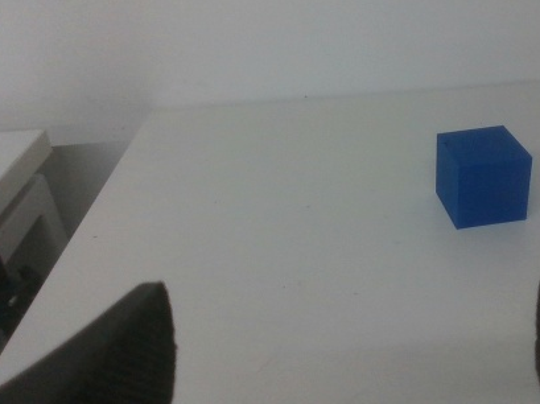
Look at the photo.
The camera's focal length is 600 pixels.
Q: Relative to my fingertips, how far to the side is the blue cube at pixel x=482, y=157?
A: Estimate: 9 cm right.
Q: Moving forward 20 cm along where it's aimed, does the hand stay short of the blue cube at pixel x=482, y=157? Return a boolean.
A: true
